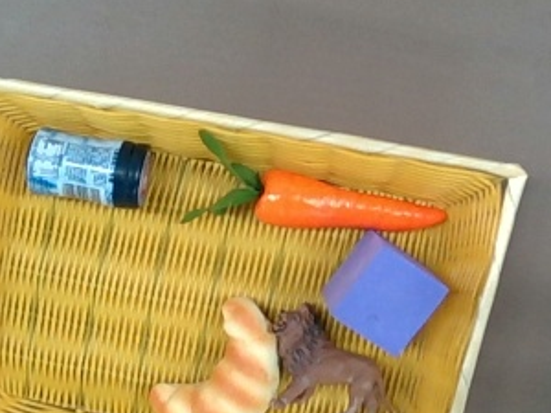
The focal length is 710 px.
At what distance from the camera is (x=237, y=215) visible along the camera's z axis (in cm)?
54.5

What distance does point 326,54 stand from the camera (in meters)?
0.533

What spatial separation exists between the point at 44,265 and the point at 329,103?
252 mm

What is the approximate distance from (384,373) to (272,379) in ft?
0.300

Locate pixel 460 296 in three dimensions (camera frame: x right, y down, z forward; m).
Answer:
(0.134, 0.066, 0.512)

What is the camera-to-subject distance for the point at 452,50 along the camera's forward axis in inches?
20.93

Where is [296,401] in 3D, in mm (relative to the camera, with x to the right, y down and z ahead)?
(16, 152, 548)

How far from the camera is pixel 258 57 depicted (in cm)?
53.4

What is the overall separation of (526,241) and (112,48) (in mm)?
348

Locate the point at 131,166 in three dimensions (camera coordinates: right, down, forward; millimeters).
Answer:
(-100, -28, 496)

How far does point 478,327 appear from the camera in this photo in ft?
1.613

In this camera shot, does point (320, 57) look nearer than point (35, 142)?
No

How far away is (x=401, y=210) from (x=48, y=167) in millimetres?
252

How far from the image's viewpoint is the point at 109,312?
55.7cm

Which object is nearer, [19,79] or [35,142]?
[35,142]

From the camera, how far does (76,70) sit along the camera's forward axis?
0.538 meters

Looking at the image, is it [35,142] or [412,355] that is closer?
[35,142]

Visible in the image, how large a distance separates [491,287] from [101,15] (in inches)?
13.54

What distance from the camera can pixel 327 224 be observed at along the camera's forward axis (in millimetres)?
524

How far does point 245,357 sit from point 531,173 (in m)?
0.259

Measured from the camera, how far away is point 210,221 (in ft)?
1.792
